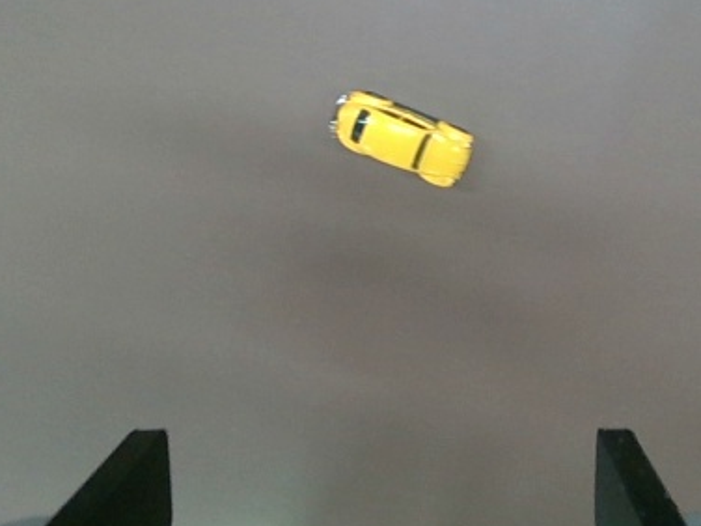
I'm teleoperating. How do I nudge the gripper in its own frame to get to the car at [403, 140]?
left 0.011 m / up 0.051 m / forward 0.380 m
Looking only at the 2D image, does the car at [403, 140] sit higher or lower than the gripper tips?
higher
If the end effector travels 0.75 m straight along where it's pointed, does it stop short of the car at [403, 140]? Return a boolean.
false
